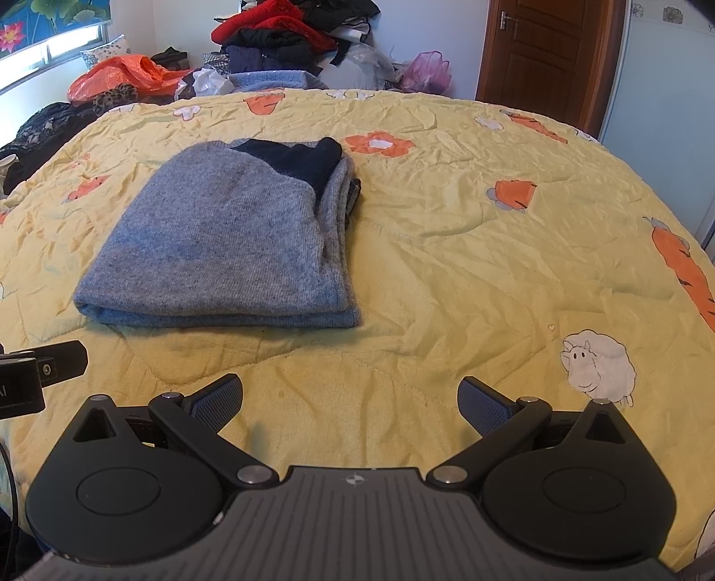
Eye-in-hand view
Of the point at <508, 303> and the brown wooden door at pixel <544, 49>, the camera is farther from the brown wooden door at pixel <544, 49>.
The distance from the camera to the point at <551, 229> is 29.3 centimetres.
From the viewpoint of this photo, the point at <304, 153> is 32.5 centimetres away.
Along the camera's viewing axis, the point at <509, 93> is 184.7 centimetres out.
